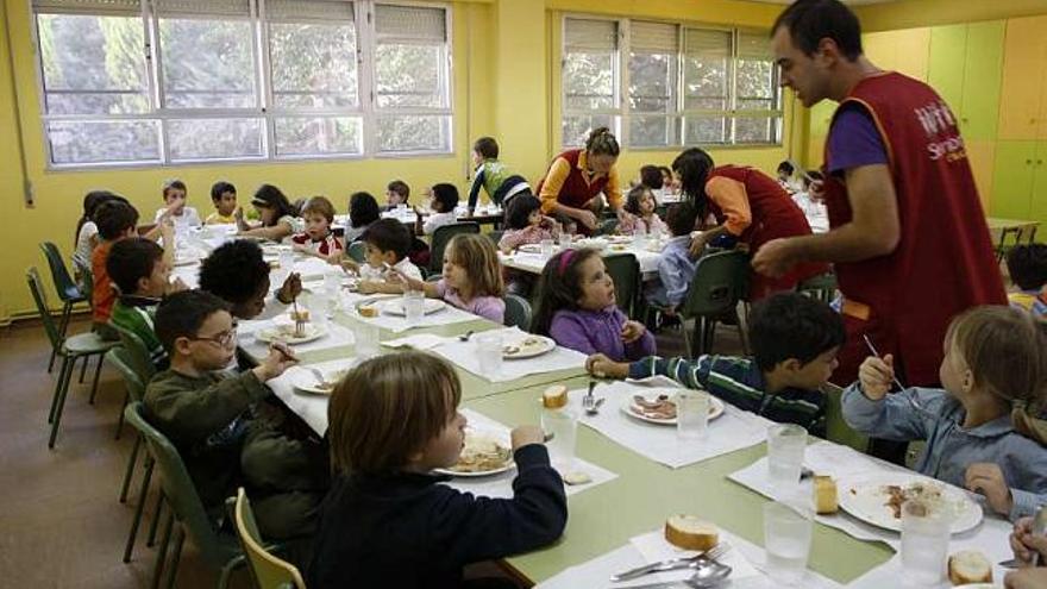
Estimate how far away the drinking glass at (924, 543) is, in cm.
133.4
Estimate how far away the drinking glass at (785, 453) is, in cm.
170.3
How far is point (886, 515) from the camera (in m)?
1.586
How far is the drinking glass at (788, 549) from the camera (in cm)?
135.3
